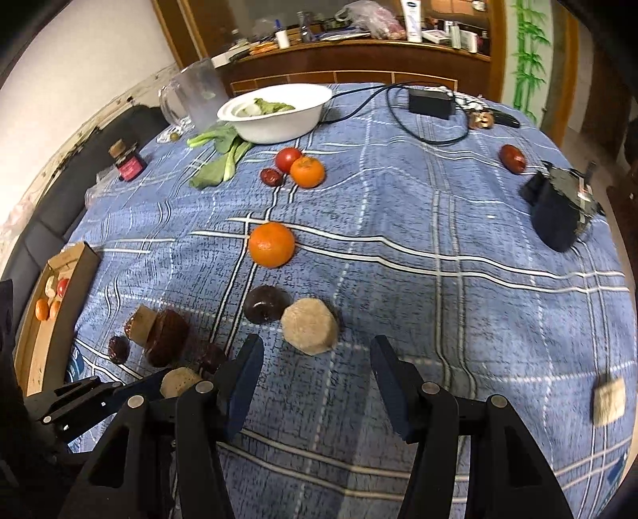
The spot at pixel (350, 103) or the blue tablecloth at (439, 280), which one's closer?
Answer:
the blue tablecloth at (439, 280)
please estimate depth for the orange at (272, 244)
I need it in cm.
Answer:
17 cm
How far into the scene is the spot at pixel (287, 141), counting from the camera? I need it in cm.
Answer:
28 cm
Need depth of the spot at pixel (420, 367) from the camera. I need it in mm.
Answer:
117 mm
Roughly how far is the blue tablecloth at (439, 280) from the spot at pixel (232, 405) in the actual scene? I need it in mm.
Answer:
143 mm
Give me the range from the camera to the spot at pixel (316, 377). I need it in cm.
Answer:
14 cm
